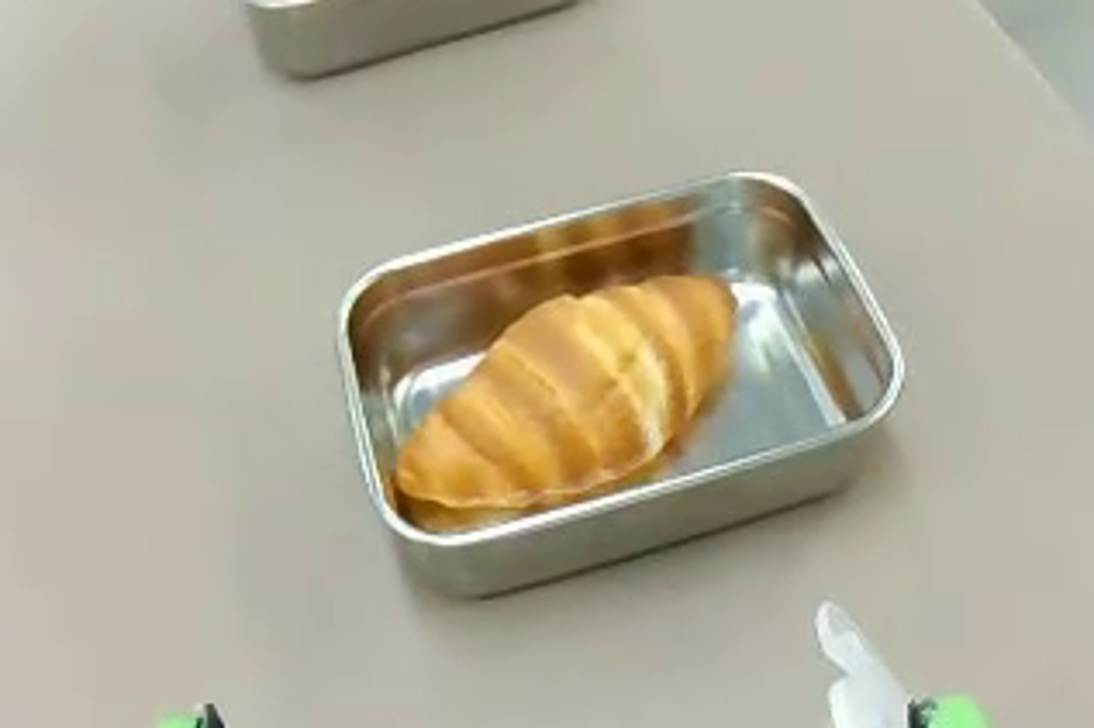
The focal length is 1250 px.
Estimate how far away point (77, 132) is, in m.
0.635
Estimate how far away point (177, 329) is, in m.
0.538
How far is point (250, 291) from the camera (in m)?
0.545
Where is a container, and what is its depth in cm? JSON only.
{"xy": [812, 377], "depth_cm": 47.6}
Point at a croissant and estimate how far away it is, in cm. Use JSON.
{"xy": [598, 377], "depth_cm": 43.8}
